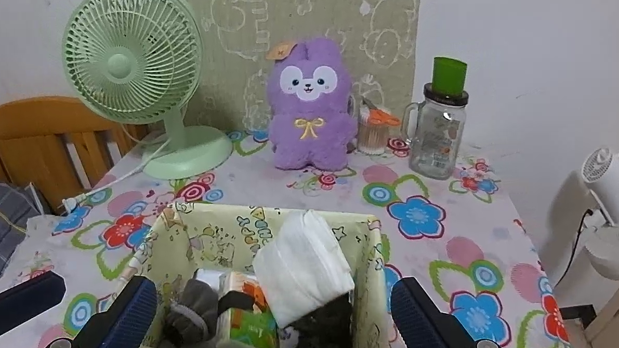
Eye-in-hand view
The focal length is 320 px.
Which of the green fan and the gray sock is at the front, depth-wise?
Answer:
the gray sock
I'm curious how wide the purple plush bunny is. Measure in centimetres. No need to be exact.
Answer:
roughly 13 cm
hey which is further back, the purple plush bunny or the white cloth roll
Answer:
the purple plush bunny
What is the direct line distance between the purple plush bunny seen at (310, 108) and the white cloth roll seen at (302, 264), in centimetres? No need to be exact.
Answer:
roughly 30 cm
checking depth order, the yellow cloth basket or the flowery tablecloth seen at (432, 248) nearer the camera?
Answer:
the yellow cloth basket
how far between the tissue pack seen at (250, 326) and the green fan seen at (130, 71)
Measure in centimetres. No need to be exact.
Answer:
roughly 34 cm
